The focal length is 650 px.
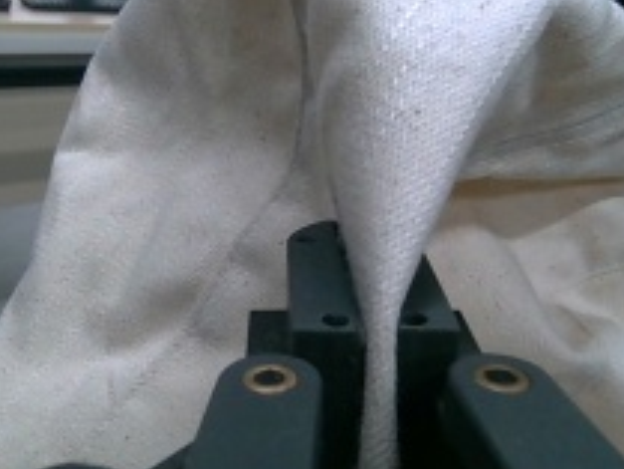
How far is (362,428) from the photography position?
83 mm

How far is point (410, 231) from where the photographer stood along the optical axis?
3.61 inches

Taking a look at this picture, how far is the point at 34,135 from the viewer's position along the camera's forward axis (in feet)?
4.82

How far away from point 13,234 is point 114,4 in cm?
80.4

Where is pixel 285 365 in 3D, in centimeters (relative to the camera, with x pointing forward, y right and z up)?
(7.5, -0.3, -1.5)

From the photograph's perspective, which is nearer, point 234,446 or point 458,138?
point 234,446

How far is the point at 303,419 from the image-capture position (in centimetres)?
6.6

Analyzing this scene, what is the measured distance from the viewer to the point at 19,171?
1.47m

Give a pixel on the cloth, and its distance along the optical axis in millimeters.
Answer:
(365, 150), 95 millimeters

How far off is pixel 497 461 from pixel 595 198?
13.2 centimetres

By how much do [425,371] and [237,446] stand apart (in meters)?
0.03

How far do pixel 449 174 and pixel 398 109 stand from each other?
0.01 m

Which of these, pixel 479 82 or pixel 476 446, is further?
pixel 479 82

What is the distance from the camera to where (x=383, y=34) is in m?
0.10

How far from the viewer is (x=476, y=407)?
69 mm

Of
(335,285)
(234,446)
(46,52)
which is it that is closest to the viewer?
(234,446)

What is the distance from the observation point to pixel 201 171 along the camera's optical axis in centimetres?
17.1

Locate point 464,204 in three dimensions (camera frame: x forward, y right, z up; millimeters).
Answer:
(173, 40, 8)
